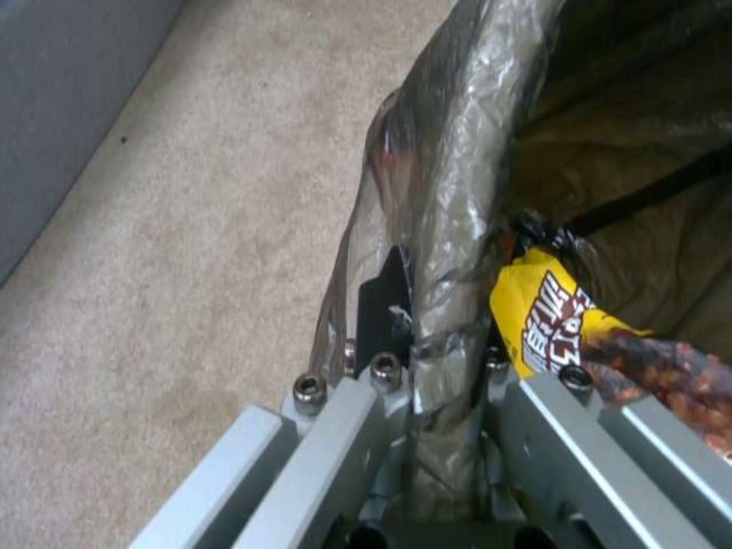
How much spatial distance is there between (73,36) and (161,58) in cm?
20.0

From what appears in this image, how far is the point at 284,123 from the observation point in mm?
608

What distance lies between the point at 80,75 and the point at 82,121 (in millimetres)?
49

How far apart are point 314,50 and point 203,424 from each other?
536 mm

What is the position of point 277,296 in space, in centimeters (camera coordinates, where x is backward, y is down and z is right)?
(-46.5, 1.6, -10.8)

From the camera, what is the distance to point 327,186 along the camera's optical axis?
54.2 centimetres

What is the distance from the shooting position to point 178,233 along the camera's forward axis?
51.4cm

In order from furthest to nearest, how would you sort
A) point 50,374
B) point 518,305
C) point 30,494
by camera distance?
point 50,374 > point 30,494 > point 518,305

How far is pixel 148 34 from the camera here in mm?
673

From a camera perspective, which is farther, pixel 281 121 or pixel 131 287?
pixel 281 121

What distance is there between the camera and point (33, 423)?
40.6cm

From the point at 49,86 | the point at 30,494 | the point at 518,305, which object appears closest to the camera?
the point at 518,305

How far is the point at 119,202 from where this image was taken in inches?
21.35

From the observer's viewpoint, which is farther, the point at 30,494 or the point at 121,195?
the point at 121,195

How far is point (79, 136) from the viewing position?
0.550 meters

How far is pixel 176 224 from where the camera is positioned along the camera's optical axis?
52.2 cm

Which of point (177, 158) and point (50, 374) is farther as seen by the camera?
point (177, 158)

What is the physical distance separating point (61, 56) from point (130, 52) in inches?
5.74

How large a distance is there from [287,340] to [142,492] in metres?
0.183

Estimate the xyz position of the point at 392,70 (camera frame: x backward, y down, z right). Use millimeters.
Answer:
(-659, -278, 49)

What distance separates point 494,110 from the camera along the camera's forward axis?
0.317 feet

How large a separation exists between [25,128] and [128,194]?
0.124 metres

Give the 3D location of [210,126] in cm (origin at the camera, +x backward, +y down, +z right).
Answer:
(-61.1, -18.8, -25.5)
